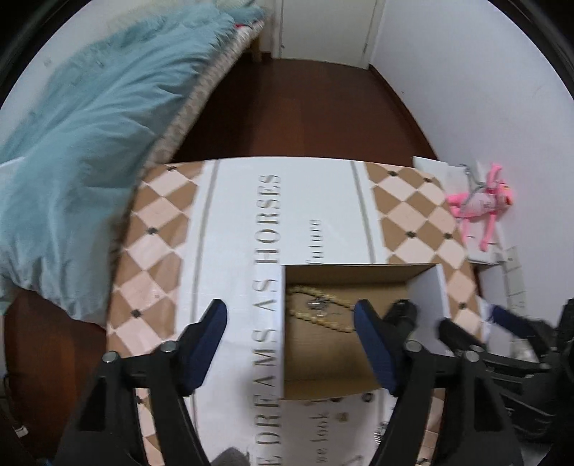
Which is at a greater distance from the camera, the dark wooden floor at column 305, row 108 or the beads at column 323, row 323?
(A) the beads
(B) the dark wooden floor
(B)
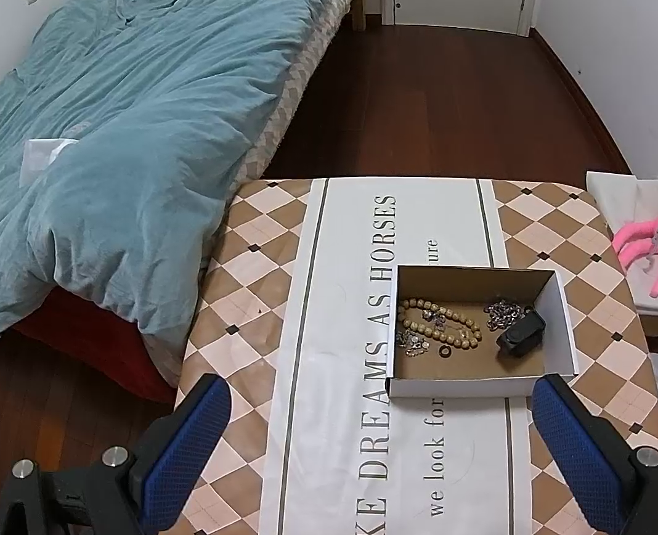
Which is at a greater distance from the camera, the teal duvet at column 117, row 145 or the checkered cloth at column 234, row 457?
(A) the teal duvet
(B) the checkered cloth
(A)
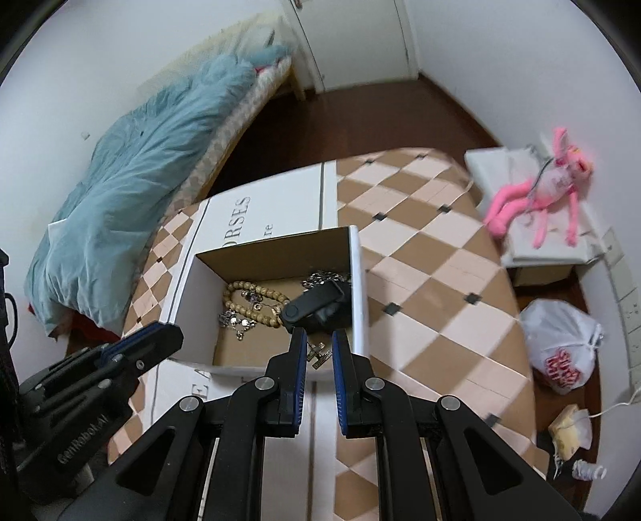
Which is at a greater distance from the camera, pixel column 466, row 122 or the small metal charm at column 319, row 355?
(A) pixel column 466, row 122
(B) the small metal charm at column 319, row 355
(A)
